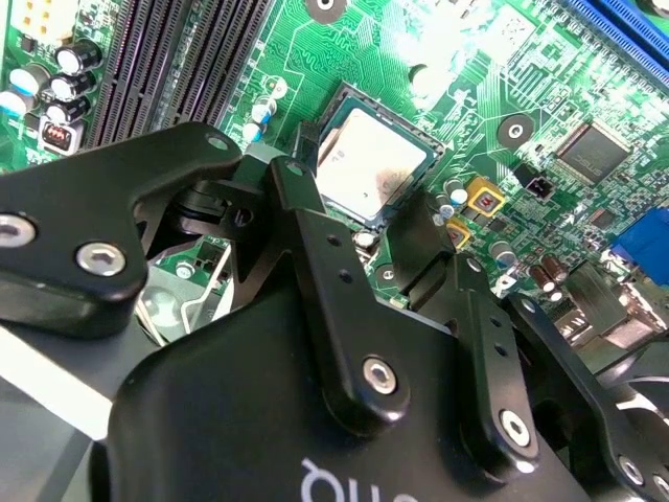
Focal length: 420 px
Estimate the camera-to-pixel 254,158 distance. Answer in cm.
12.2 cm
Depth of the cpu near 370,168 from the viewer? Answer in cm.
14.2 cm
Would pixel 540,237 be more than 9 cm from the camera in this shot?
Yes
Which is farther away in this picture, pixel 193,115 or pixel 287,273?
Pixel 193,115
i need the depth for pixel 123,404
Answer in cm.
5.6 cm
